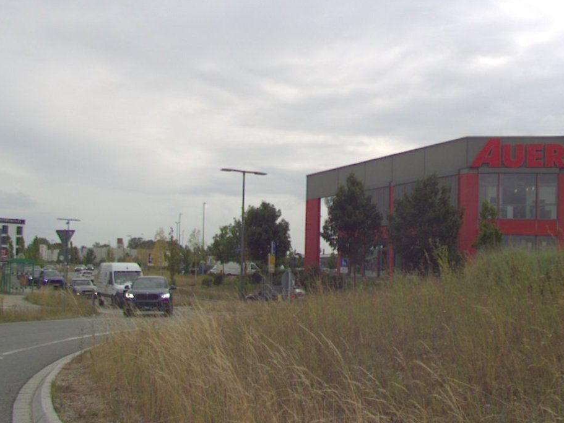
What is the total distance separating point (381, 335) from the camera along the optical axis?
8.13 metres

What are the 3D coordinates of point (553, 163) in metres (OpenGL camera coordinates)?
(19.95, 3.42, -45.13)

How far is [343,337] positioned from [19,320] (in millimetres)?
17043

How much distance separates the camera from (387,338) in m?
7.87

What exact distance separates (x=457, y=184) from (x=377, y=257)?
35.8 feet

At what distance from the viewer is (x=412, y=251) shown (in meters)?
39.6

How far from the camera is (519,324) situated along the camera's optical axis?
23.1ft

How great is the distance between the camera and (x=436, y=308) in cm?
968

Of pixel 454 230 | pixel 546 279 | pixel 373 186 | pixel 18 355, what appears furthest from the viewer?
pixel 373 186

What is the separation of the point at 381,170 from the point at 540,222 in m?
15.2

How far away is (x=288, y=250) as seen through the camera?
57.5 metres

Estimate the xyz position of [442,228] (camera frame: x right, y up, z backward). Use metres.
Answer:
(10.18, -1.08, -38.71)

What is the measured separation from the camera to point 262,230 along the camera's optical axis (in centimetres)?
5726

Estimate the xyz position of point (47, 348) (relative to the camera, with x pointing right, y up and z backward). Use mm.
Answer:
(-4699, -2681, -12366)

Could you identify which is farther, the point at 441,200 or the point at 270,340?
the point at 441,200

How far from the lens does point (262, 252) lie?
2231 inches

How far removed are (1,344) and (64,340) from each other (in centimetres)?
130

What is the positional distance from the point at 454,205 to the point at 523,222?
16.9 ft

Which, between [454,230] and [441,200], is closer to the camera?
[454,230]

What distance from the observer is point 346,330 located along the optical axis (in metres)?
8.23

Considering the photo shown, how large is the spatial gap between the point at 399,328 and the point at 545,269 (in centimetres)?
220

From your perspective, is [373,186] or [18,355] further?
[373,186]

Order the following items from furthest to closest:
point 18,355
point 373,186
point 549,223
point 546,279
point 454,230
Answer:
1. point 373,186
2. point 549,223
3. point 454,230
4. point 18,355
5. point 546,279
